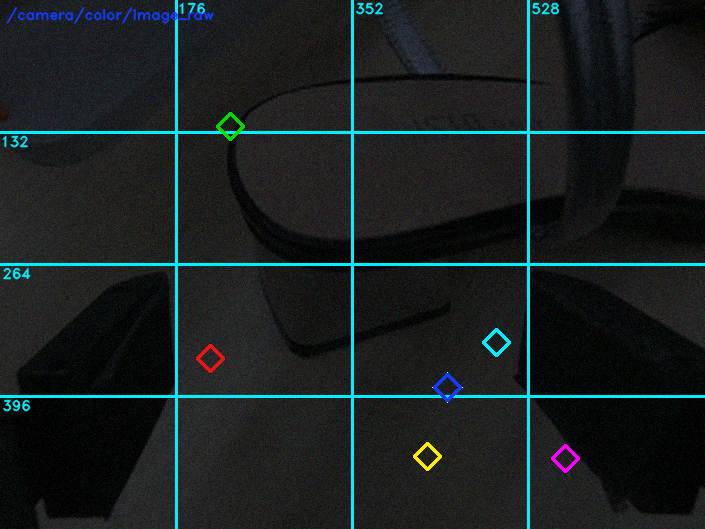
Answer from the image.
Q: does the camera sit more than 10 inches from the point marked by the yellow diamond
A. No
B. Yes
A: A. No
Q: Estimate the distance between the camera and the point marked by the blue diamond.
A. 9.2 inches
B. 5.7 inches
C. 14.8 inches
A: B. 5.7 inches
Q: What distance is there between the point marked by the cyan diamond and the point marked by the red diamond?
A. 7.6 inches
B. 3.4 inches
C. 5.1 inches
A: B. 3.4 inches
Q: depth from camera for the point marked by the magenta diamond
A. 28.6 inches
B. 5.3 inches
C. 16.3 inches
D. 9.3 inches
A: B. 5.3 inches
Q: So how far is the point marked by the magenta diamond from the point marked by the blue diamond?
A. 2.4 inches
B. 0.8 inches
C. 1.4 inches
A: C. 1.4 inches
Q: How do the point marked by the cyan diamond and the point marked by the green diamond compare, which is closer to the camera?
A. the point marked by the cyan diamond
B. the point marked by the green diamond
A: A. the point marked by the cyan diamond
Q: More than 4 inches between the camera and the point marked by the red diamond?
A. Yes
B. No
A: A. Yes
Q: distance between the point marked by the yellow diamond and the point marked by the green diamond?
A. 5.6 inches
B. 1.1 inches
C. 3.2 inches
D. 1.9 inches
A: A. 5.6 inches
